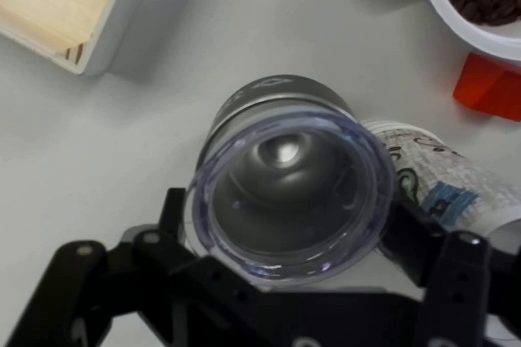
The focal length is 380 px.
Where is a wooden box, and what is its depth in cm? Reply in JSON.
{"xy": [50, 2], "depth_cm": 25.3}
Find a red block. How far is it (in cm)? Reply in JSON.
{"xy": [496, 89], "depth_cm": 24.7}
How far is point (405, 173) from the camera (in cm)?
20.6
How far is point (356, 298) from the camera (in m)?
0.09
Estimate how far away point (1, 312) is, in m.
0.32
